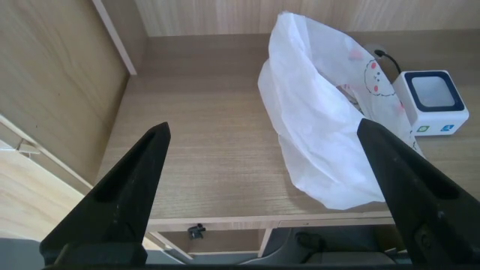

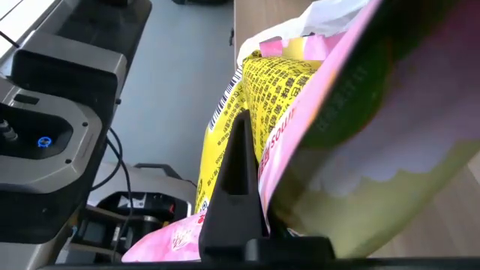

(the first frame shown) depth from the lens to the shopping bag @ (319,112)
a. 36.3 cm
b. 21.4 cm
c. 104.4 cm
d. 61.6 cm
a
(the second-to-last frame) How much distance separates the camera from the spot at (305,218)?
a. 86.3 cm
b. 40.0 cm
b
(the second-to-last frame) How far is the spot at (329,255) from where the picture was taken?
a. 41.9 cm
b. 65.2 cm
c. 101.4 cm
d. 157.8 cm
c
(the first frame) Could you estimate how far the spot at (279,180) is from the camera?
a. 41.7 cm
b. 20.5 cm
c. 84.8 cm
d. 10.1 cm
a
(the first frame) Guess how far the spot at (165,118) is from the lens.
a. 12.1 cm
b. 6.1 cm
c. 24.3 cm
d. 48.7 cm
d
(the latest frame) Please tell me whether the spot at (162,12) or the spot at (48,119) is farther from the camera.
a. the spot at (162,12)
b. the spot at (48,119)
a
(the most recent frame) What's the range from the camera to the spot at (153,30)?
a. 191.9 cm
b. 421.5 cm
a
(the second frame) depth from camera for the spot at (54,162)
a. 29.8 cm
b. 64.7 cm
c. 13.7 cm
a
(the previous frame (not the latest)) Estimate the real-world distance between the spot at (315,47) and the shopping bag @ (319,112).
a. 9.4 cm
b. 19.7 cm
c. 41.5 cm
b
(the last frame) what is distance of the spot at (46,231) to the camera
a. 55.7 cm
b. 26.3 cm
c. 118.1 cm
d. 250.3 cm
b
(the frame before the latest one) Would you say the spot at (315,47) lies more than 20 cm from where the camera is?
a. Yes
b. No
a
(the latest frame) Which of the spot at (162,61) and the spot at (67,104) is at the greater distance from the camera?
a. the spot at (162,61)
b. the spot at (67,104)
a
